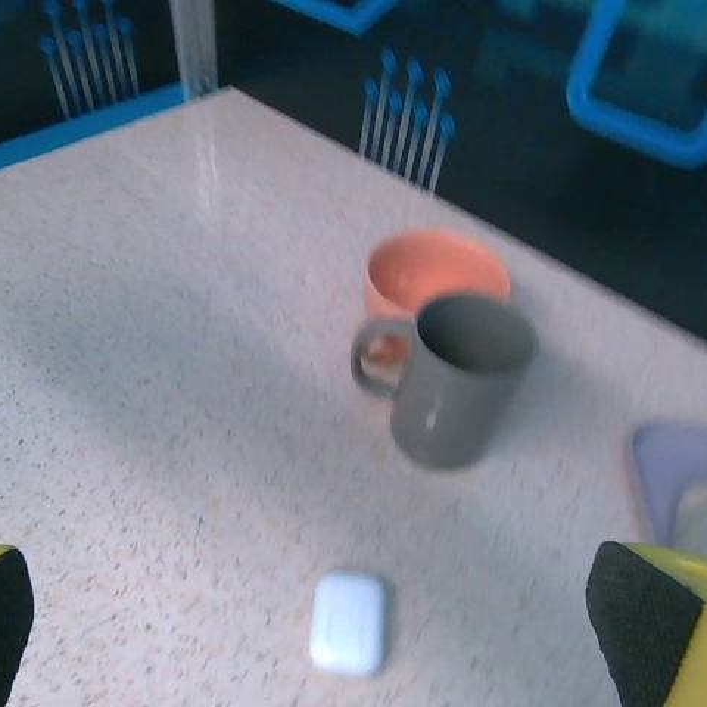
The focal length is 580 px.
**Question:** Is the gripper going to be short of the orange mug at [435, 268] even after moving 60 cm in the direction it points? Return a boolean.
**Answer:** False

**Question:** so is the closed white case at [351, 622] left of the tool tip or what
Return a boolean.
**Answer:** False

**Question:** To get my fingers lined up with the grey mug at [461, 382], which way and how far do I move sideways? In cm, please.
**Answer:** Estimate: 9.5 cm to the right.

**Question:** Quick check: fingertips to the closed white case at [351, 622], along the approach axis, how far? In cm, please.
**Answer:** 16.6 cm forward.

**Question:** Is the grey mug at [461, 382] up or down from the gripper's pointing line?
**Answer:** For pointing at the grey mug at [461, 382], the required vertical shift in the end effector's frame is down.

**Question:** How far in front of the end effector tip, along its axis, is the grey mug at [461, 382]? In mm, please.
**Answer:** About 241 mm along the axis.

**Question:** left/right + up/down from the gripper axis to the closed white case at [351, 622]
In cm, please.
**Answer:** Go 2.7 cm to the right and 21.6 cm down.

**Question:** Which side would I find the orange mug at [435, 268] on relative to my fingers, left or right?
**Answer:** Going by the photo, right.

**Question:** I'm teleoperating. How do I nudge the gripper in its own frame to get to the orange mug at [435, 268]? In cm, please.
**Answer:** The fingertips will meet the orange mug at [435, 268] after a gripper-frame move of 11.5 cm to the right, 8.1 cm down and 42.3 cm forward.

